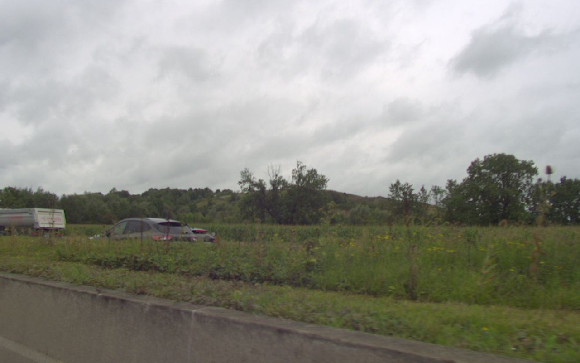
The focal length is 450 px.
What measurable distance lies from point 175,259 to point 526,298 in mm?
4020

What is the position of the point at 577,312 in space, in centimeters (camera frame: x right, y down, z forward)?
(171, 77, 281)

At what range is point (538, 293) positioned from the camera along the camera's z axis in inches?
128

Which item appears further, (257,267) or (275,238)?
(275,238)

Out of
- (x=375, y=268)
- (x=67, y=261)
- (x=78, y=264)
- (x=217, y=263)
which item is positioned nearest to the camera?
(x=375, y=268)

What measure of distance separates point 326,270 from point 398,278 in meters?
0.97

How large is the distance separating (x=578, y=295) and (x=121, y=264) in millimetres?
5278

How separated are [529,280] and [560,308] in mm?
334

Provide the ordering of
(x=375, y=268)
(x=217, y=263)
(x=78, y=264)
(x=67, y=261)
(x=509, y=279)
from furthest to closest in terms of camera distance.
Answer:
1. (x=67, y=261)
2. (x=78, y=264)
3. (x=217, y=263)
4. (x=375, y=268)
5. (x=509, y=279)

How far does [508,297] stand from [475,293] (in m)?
0.22

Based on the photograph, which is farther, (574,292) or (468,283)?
(468,283)

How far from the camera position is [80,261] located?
6.70 metres

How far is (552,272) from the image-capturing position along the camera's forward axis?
3.42m

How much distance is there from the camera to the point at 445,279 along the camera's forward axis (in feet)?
12.5

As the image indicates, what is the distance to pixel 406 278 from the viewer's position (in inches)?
153

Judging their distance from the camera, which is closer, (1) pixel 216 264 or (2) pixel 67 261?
(1) pixel 216 264

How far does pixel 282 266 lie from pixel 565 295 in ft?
8.07

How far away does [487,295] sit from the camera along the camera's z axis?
3345mm

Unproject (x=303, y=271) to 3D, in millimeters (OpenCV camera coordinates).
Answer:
(135, 906, 4639)

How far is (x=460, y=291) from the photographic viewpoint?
3411 mm

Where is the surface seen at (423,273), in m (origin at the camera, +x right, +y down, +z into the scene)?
(1.13, 0.78, 3.94)

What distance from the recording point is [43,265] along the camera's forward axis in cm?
652

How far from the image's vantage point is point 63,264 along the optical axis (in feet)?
20.4
